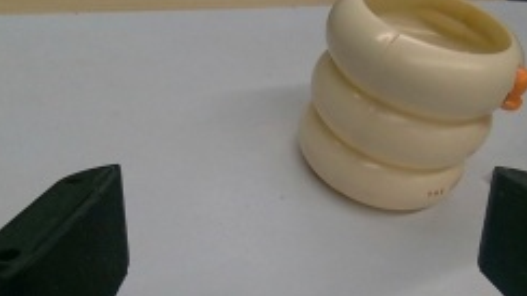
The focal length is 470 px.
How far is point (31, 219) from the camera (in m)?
0.076
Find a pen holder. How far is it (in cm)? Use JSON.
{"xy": [417, 72], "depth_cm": 21.0}
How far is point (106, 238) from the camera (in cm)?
8.6
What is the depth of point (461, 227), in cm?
27.3
